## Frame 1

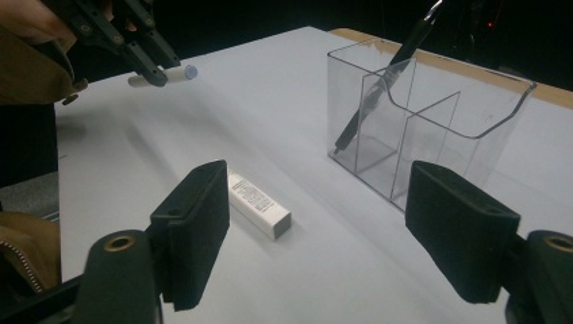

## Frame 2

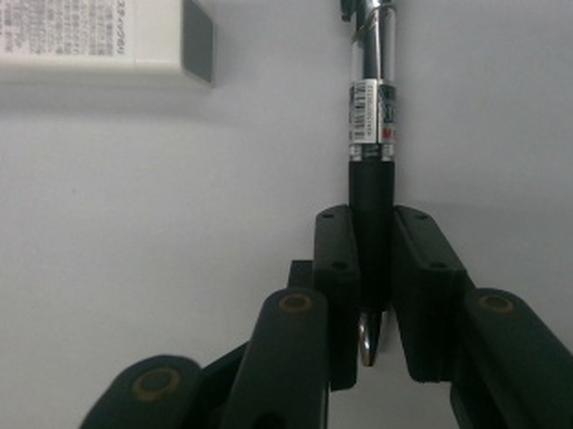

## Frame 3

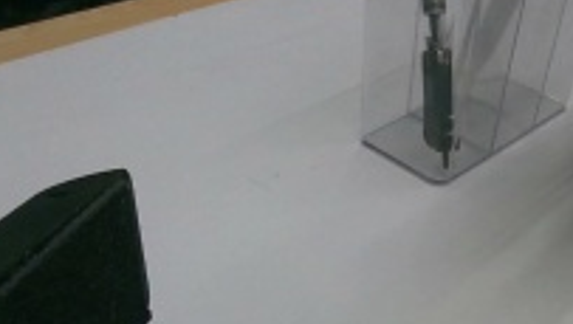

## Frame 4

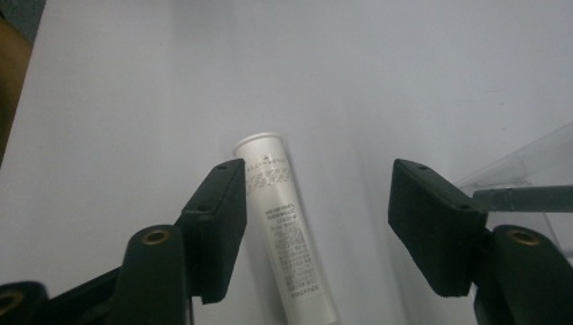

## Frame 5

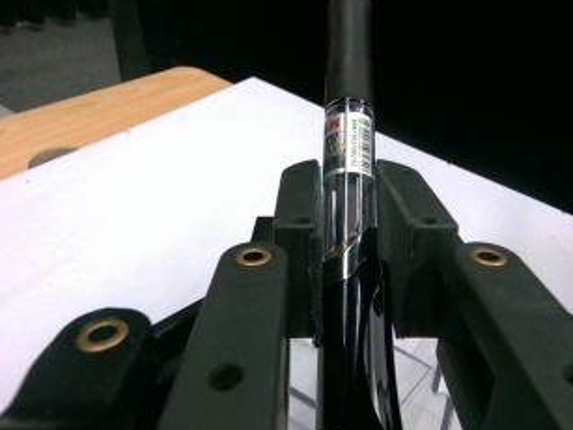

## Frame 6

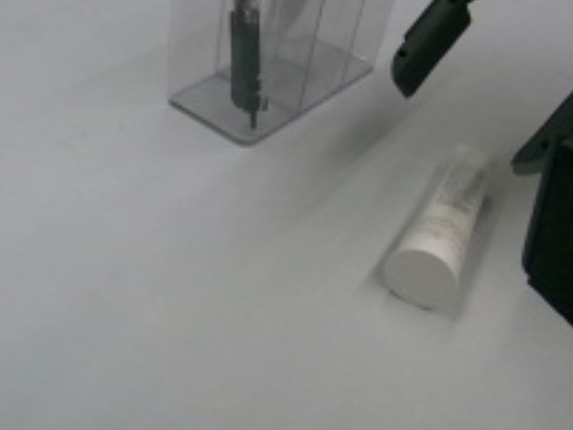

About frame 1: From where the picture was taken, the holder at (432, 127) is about 175 millimeters away.
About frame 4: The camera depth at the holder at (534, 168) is 114 millimeters.
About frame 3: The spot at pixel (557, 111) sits 348 millimeters from the camera.
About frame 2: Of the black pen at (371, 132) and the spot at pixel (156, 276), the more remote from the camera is the spot at pixel (156, 276).
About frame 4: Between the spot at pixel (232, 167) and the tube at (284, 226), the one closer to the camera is the spot at pixel (232, 167).
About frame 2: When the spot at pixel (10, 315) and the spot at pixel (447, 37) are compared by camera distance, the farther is the spot at pixel (10, 315).
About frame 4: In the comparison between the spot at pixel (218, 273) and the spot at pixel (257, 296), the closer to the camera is the spot at pixel (218, 273).
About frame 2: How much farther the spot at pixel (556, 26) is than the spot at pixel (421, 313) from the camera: 24 millimeters.
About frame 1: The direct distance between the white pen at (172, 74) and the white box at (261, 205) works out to 141 millimeters.
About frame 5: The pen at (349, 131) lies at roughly 113 millimeters from the camera.
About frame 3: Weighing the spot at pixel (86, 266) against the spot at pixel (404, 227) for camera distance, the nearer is the spot at pixel (86, 266).
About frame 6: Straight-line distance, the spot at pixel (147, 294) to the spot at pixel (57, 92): 151 millimeters.
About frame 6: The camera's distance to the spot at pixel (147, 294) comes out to 230 millimeters.
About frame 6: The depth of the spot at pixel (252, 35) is 272 millimeters.
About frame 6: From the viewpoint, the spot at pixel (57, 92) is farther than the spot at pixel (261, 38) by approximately 50 millimeters.
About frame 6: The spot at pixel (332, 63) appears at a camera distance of 331 millimeters.
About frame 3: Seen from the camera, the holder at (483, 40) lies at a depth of 261 millimeters.
